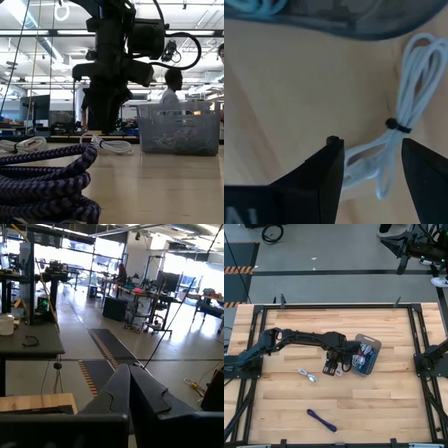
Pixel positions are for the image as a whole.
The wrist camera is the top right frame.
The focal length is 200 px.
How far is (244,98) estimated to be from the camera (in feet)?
0.48

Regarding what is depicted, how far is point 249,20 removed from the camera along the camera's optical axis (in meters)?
0.13

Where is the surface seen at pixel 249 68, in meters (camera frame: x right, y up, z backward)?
(-0.056, 0.029, -0.139)

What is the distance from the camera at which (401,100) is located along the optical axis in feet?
0.41

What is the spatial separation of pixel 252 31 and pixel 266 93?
0.131 ft

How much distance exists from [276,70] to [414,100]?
94mm

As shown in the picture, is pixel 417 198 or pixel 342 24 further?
pixel 342 24

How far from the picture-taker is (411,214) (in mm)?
172

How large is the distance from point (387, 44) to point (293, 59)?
6.2 cm

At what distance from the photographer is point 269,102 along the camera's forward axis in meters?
0.15

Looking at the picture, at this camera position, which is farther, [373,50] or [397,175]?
[397,175]

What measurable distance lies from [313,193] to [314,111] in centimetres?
9.4

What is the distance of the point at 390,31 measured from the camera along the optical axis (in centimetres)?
12.4

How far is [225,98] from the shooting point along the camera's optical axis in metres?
0.15

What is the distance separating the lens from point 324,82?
0.455ft

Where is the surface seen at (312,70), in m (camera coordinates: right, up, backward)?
(-0.015, 0.027, -0.136)

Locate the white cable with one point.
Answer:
[413,93]

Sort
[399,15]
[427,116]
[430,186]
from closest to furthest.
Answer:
[430,186] → [399,15] → [427,116]
